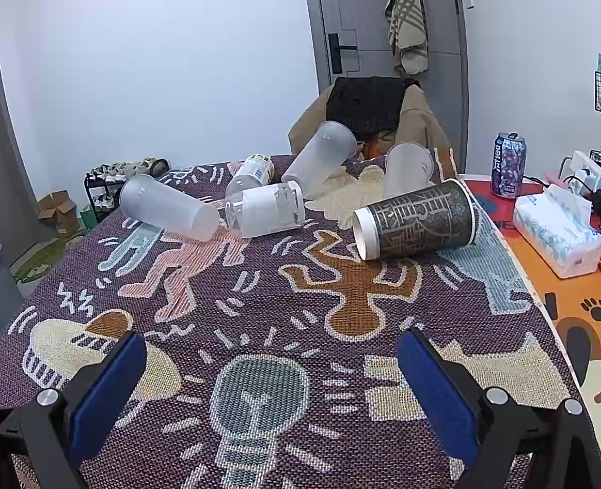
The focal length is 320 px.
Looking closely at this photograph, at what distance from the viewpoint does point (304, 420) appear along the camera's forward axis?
0.707 ft

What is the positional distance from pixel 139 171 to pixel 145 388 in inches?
74.23

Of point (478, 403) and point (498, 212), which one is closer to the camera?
point (478, 403)

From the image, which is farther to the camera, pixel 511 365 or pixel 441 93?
pixel 441 93

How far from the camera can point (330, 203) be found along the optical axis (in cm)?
52.5

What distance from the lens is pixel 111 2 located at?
1.341m

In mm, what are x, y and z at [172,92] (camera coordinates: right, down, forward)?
(-785, -959, 1709)

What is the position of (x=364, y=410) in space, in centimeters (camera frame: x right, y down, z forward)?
(5.2, 12.7, 21.8)

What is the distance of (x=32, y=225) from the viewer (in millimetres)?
2099

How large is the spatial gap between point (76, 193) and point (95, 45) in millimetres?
1260

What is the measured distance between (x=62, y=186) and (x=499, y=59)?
321.5cm

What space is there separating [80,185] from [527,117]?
299.1 centimetres

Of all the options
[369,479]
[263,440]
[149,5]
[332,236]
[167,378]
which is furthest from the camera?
[149,5]

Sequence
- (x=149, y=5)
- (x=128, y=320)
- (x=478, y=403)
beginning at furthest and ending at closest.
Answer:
(x=149, y=5) > (x=128, y=320) > (x=478, y=403)

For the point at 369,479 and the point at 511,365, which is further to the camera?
the point at 511,365

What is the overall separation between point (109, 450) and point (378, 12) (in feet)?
6.458

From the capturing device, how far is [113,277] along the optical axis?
39.4 centimetres

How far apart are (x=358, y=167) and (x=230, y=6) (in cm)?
154.3

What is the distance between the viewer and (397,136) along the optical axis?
3.050 feet

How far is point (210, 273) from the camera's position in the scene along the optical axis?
388mm

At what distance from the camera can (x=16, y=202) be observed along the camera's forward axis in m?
1.883

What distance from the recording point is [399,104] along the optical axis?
924mm

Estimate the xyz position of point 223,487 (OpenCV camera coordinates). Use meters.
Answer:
(-0.049, 0.170, 0.168)
